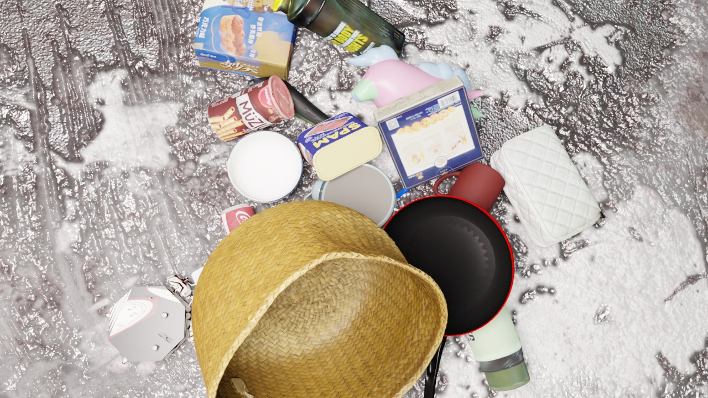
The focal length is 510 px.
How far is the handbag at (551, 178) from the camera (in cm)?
87.1
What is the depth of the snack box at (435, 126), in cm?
81.3
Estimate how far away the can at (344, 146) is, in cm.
82.6
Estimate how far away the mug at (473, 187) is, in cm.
85.8
